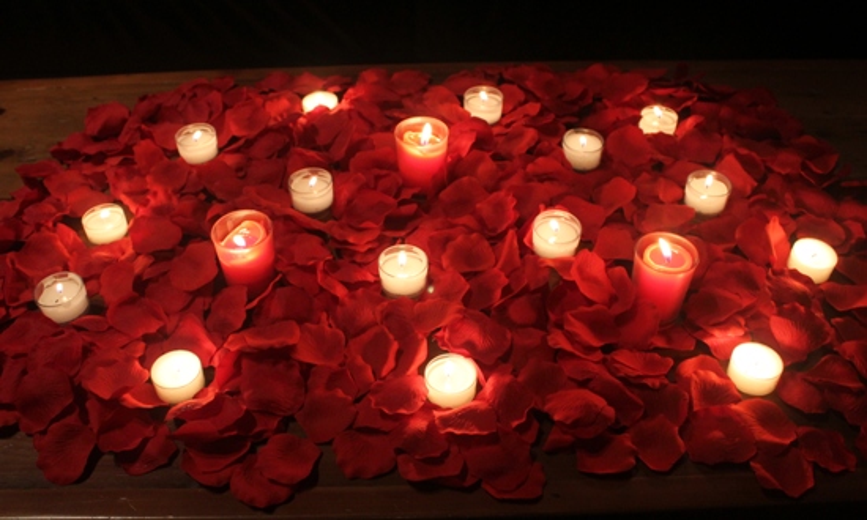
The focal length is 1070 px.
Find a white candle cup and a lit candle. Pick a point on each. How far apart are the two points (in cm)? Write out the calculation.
White candle cup: pixel (177, 375), depth ≈ 77.8 cm
Lit candle: pixel (664, 271), depth ≈ 78.5 cm
Offset across the image ≈ 36.3 cm
Depth offset = 78.5 - 77.8 = 0.7 cm
Straight-line distance = √(offset across the image² + depth offset²) = √(36.3² + 0.7²) = 36.3 cm
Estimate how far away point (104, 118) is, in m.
1.014
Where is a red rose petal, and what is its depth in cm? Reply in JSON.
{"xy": [784, 471], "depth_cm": 73.1}
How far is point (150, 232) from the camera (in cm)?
88.1
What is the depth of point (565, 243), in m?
0.846
